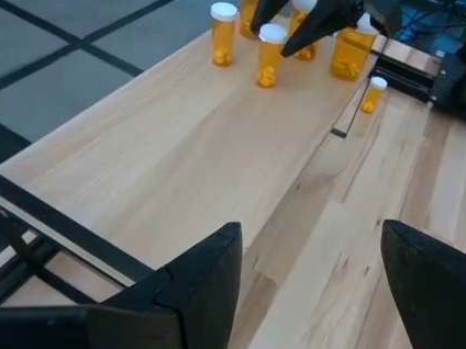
(1) The white cap at (223, 11): still ahead of the fingertips after they advance 20cm in the direction they face?
[A] Yes [B] No
Solution: A
(2) The white cap at (223, 11) sits on which side of the fingers, left or right?
[A] right [B] left
Solution: B
